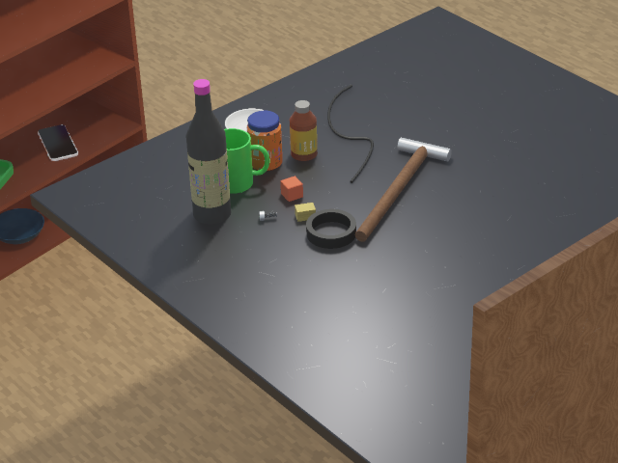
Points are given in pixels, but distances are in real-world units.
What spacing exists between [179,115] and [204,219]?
5.267ft

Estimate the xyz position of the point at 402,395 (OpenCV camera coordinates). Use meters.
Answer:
(0.159, 0.281, 2.645)

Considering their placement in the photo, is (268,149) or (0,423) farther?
(0,423)

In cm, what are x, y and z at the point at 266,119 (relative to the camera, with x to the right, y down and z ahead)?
(-8.7, -22.9, 315.4)

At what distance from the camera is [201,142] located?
2.945 meters

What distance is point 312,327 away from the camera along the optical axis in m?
2.796

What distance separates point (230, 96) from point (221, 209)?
66.39 inches

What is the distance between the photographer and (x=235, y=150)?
307.8 cm

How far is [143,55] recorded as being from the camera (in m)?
4.904

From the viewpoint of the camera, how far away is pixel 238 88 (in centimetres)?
472.9

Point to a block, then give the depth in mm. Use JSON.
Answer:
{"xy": [304, 211], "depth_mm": 3045}

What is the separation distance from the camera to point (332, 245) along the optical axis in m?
2.978

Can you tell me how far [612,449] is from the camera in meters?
2.528

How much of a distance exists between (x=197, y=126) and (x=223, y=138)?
0.057 meters

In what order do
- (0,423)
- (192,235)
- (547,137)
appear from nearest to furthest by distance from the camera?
(192,235), (547,137), (0,423)

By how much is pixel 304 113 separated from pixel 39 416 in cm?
100.1

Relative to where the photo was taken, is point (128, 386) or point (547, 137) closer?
point (547, 137)

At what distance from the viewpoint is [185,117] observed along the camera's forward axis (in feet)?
15.110
